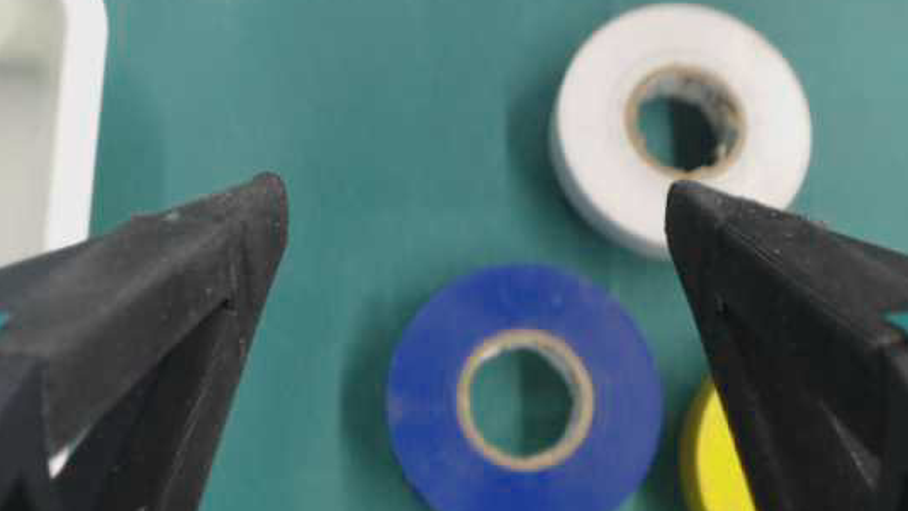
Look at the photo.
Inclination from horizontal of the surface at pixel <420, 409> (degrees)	2°
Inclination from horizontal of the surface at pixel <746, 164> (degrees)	2°
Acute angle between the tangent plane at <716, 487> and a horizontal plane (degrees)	4°
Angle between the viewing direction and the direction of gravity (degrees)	13°
